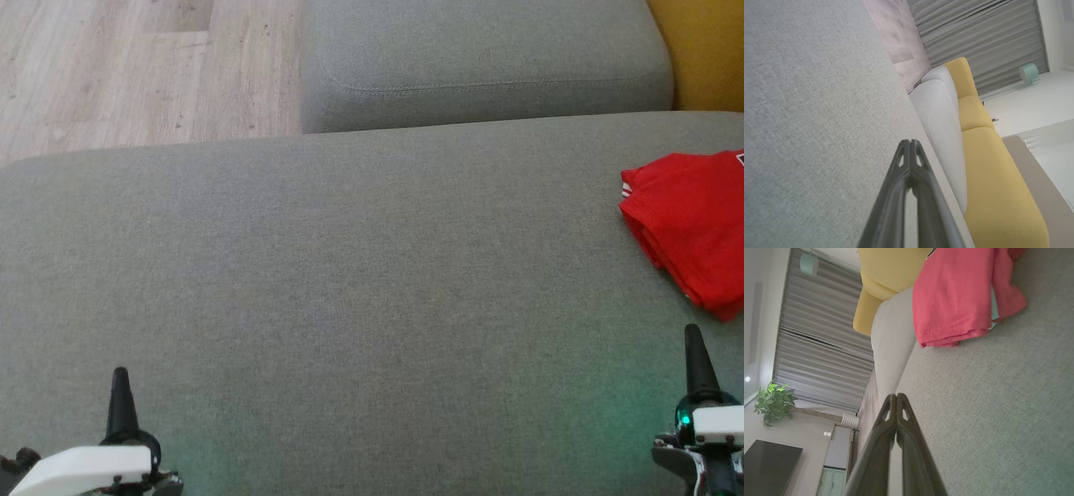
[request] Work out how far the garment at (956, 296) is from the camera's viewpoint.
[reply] 19 cm
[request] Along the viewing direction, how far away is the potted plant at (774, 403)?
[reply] 276 cm
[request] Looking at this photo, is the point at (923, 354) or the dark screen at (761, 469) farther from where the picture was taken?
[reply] The dark screen at (761, 469)
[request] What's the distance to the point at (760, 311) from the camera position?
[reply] 294 cm
